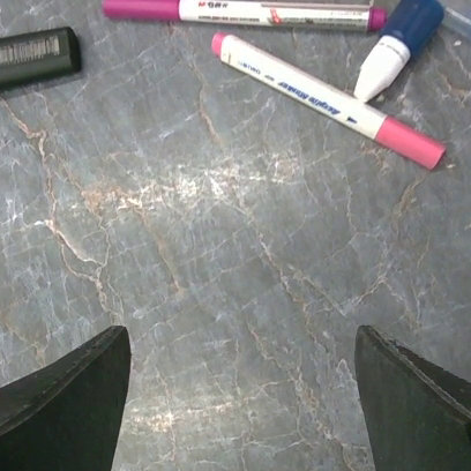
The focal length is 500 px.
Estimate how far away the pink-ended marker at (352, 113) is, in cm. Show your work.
True size ≈ 12.2 cm
Edges: (213, 41), (440, 158)
Size in pixels = √((440 - 213)² + (158 - 41)²) = 255 px
Depth = focal length · true size / size in pixels = 500 · 12.2 / 255 = 23.9 cm
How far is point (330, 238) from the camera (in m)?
0.240
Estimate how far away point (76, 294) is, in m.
0.260
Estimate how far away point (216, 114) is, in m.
0.251
